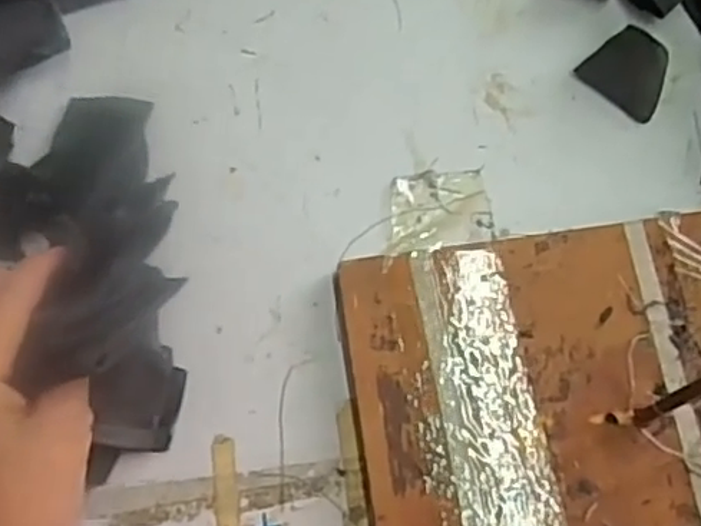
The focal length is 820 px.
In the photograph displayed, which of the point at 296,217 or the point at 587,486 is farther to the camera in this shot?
the point at 296,217

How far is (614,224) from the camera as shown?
1.217 ft

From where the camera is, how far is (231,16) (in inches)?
16.71

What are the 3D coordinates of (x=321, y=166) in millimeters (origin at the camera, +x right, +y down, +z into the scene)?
(-14, -46, 396)

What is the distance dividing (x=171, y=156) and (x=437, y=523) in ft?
0.678

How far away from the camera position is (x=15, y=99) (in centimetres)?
40.6

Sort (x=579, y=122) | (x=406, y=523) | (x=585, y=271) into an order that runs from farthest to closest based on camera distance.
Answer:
1. (x=579, y=122)
2. (x=585, y=271)
3. (x=406, y=523)

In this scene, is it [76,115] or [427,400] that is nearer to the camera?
[427,400]

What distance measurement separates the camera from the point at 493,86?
0.408 meters

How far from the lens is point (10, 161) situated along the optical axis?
1.257ft

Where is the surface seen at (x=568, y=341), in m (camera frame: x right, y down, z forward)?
(0.096, 0.035, 0.355)

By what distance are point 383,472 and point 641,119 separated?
0.705ft

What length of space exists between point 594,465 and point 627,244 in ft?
0.330

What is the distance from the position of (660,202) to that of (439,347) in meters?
0.135

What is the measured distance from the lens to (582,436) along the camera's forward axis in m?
0.343

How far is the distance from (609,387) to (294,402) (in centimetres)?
13.7

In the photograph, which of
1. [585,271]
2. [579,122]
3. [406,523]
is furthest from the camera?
[579,122]

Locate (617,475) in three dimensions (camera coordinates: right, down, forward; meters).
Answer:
(0.111, 0.088, 0.337)

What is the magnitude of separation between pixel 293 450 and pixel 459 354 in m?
0.082

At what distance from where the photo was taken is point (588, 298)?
36.1 cm

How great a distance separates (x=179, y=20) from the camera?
1.384 ft

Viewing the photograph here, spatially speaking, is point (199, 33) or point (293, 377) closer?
point (293, 377)

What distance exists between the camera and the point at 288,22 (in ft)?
1.389
